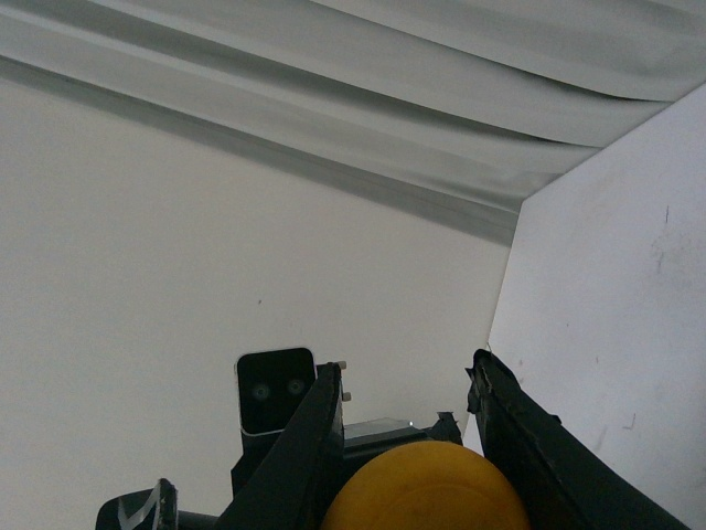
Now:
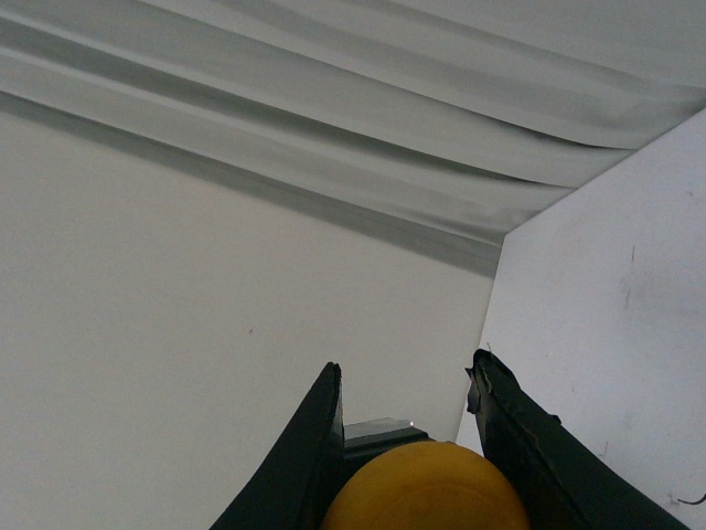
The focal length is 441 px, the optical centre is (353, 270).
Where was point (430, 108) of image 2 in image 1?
[446, 58]
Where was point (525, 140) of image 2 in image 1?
[549, 93]
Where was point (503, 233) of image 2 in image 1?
[521, 199]
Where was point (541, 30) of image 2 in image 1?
out of view
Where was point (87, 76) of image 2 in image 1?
[80, 33]
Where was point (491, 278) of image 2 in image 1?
[507, 247]
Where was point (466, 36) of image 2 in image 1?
out of view
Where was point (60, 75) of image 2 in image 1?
[51, 32]
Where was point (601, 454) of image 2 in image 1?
[627, 426]
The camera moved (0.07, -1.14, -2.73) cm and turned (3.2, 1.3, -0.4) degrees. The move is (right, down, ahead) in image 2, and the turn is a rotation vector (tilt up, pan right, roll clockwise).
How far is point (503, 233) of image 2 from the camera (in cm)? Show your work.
Same point in image 1: (521, 199)
Lens distortion: small
With the camera's turn undone = (521, 199) rotated by (-3.2, -1.3, 0.4) degrees = (509, 226)
Shift in y = 226 − 233 = -7 px, too small to triangulate
Estimated depth ≈ 86.8 cm
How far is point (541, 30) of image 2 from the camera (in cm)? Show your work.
Same point in image 1: out of view, so can't triangulate
Estimated depth ≈ 36.6 cm
